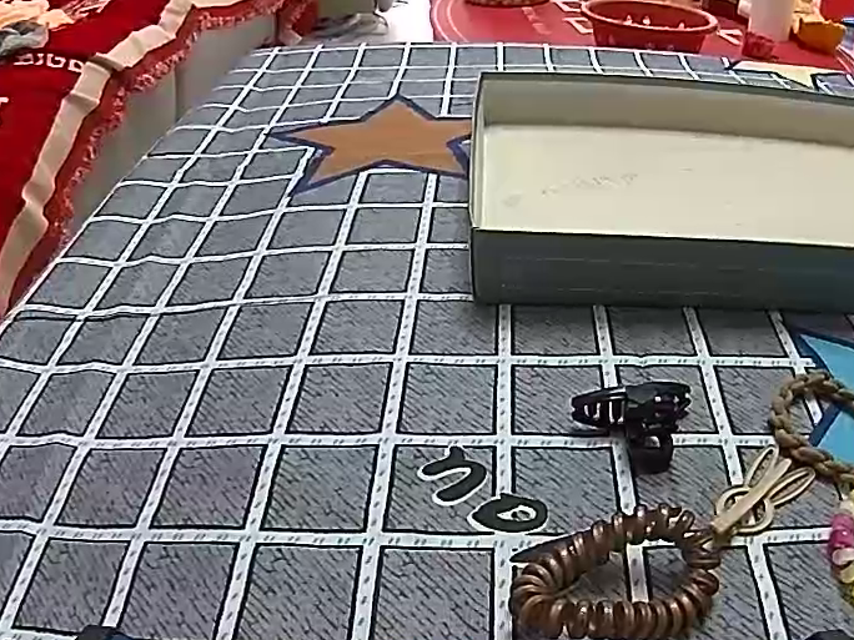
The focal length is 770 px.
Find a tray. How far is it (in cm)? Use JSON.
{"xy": [651, 191], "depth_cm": 39.0}
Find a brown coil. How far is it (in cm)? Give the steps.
Position in the image: (539, 585)
Edge pixels: (519, 566), (717, 578)
Size in the image = √((717 - 519)² + (578 - 566)²) = 198 px
True size ≈ 5.6 cm
Distance = focal length · true size / size in the image = 770 · 5.6 / 198 = 21.8 cm
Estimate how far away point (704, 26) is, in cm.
86.5
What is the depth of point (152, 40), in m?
1.309
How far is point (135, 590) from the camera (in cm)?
21.8
